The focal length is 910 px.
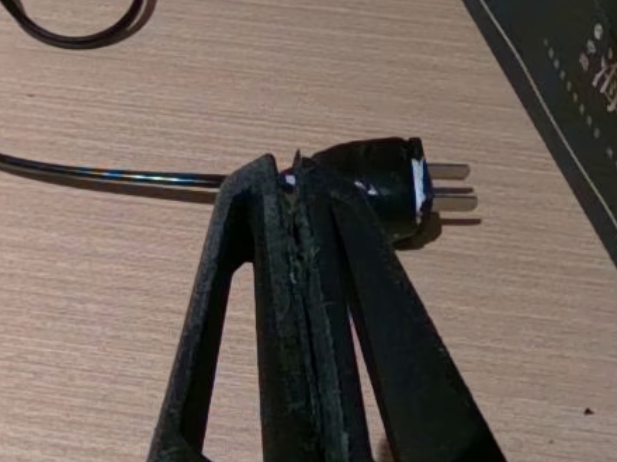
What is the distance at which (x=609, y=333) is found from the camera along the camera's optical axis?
0.272m

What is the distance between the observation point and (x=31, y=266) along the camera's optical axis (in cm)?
26.2

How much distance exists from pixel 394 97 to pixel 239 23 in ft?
0.217

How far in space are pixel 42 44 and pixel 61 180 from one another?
2.66 inches

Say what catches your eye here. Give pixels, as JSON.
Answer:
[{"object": "black plug", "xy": [384, 183]}]

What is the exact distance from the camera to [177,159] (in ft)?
0.966

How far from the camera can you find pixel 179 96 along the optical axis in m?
0.312

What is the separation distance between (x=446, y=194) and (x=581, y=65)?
57 millimetres

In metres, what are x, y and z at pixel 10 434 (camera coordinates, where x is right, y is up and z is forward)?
(-0.078, -0.053, 0.229)

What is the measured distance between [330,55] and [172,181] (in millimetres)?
88

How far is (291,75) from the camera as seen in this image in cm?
32.5

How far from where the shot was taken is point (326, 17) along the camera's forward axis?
34.6 centimetres

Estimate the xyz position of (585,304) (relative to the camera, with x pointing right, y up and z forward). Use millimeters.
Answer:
(81, -22, 277)

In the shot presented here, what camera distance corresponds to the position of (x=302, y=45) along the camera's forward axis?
1.098 feet

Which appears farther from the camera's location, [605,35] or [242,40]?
[242,40]

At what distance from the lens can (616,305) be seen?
27.8cm
